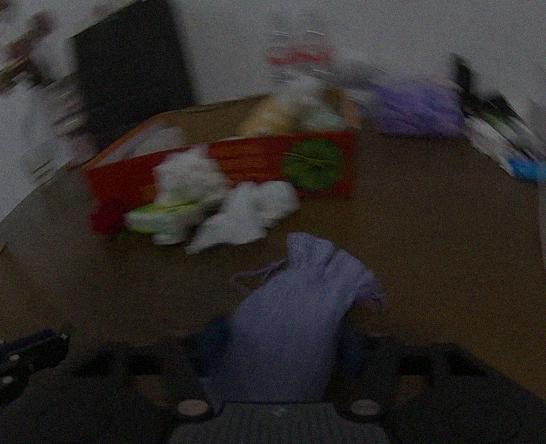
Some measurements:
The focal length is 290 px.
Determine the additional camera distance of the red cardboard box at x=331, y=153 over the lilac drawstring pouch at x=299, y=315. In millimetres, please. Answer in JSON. {"value_mm": 139}
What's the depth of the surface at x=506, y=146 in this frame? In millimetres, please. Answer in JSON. {"value_mm": 327}
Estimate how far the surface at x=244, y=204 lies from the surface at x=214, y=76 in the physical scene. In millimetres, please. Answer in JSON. {"value_mm": 496}
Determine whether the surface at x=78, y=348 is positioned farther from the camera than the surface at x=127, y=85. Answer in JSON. {"value": false}
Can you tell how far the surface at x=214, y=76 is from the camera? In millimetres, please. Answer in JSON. {"value_mm": 597}
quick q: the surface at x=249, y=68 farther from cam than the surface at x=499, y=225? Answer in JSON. {"value": true}
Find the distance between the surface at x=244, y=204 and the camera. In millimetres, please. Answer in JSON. {"value_mm": 233}
